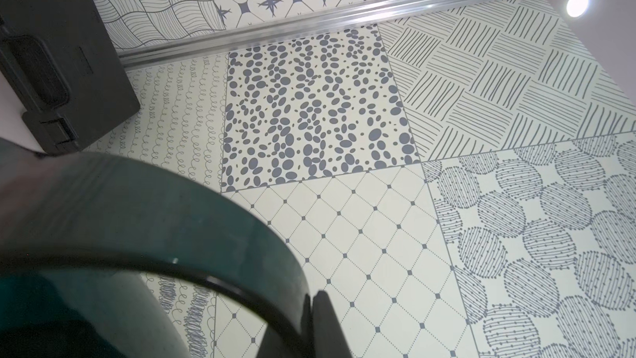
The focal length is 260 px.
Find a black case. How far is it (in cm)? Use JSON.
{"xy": [31, 17], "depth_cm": 36.7}
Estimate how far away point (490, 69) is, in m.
0.48
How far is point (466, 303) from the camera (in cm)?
33.7
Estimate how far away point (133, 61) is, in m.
0.62
